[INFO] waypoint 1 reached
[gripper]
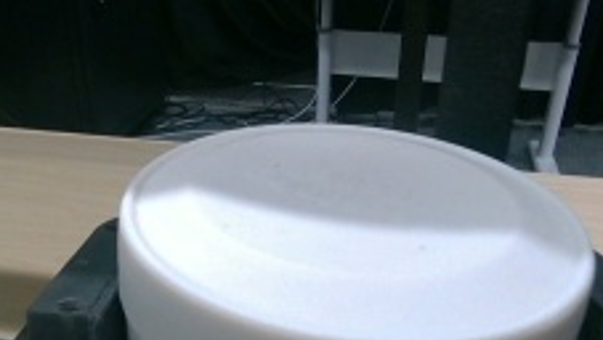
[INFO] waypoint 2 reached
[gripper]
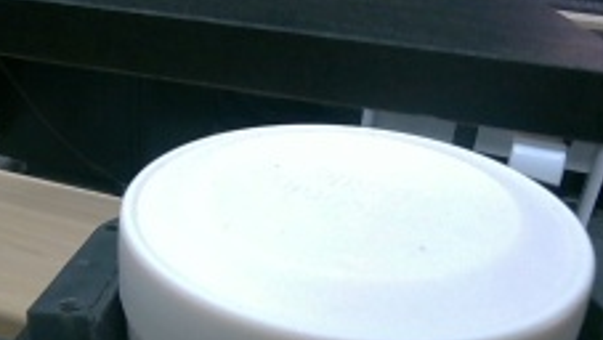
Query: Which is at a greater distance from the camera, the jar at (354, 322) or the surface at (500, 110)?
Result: The surface at (500, 110)
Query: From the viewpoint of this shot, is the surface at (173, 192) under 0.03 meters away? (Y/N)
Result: N
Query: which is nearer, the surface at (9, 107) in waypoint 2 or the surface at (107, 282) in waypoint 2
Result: The surface at (107, 282) in waypoint 2
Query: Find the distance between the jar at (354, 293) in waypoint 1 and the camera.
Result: 0.06 meters
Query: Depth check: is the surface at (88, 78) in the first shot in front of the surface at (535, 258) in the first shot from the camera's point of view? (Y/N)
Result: N
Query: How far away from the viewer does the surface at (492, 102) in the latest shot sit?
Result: 0.13 meters
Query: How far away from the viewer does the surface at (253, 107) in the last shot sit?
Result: 2.26 meters
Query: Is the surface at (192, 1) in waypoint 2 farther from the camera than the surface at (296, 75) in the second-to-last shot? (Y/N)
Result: N
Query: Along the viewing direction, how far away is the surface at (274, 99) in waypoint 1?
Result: 2.16 meters
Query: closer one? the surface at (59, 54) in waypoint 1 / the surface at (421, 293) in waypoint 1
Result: The surface at (421, 293) in waypoint 1
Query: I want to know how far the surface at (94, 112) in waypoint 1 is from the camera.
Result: 1.61 meters
